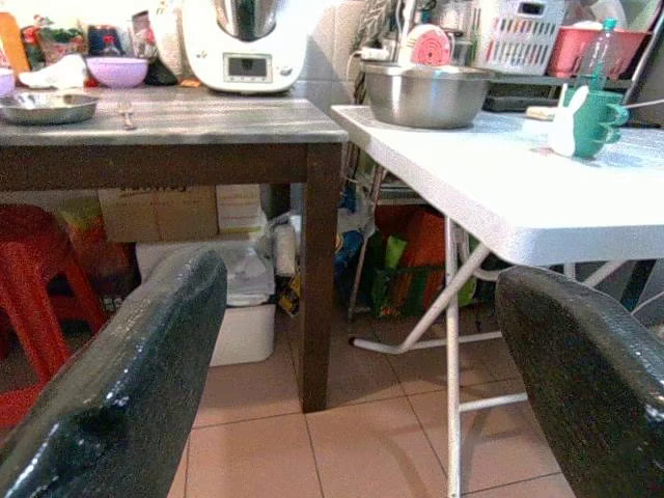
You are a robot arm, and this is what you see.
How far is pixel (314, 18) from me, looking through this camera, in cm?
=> 123.8 centimetres.
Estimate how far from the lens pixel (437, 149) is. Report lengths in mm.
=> 659 millimetres or so.
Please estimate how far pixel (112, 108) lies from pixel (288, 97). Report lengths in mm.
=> Somewhere around 399 millimetres.
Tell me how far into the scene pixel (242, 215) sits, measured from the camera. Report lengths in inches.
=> Looks like 50.3 inches.
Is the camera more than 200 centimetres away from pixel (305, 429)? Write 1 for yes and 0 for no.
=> 0
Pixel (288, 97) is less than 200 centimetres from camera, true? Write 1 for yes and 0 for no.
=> 1
